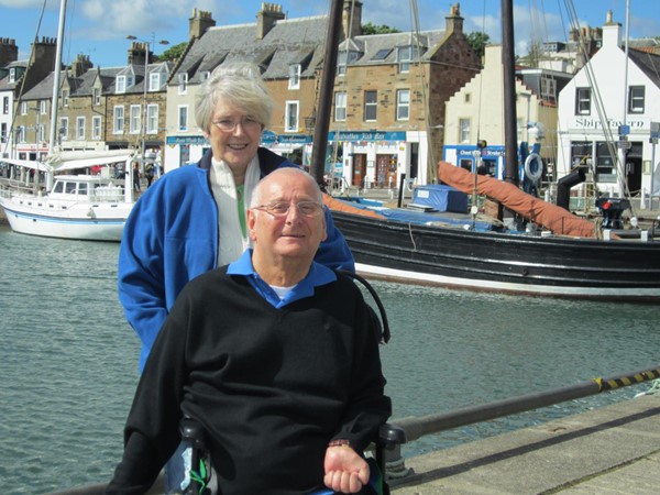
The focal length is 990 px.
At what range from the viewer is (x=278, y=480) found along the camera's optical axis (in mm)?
2855

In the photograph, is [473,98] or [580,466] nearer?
[580,466]

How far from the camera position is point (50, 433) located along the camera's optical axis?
930 centimetres

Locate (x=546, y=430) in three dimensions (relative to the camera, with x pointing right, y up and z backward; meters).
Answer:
(1.44, -1.22, -6.58)

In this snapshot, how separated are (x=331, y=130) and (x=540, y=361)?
41.6m

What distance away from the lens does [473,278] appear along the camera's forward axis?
21.1 meters

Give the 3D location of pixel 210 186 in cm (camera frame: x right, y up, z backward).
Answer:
(-41, 21, -342)

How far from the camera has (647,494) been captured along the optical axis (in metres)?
5.17

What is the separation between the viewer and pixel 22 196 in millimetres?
38375

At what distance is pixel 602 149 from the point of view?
4606 centimetres

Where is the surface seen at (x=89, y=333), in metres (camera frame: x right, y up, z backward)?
(-3.84, -1.38, -15.76)

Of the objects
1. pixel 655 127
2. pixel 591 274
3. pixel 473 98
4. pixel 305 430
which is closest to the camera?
pixel 305 430

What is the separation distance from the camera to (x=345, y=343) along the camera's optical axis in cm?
294

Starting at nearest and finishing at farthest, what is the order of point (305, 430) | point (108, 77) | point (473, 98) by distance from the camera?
point (305, 430) < point (473, 98) < point (108, 77)

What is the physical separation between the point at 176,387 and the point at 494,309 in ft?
54.6

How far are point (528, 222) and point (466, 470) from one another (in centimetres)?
1682

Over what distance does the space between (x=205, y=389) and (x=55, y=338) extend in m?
12.9

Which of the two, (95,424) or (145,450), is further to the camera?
(95,424)

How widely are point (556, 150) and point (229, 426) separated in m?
45.4

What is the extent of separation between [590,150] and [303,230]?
45398mm

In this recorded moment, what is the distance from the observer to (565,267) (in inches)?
804

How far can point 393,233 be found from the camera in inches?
864

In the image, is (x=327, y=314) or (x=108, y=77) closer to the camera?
(x=327, y=314)
